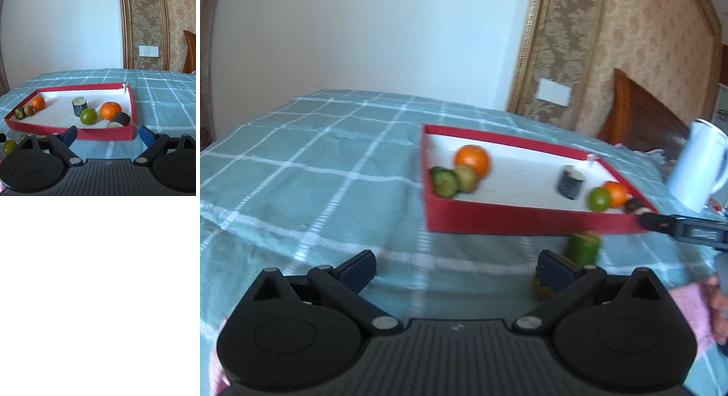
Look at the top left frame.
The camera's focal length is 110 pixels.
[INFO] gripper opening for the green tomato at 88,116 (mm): 35
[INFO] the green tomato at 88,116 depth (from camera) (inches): 8.5
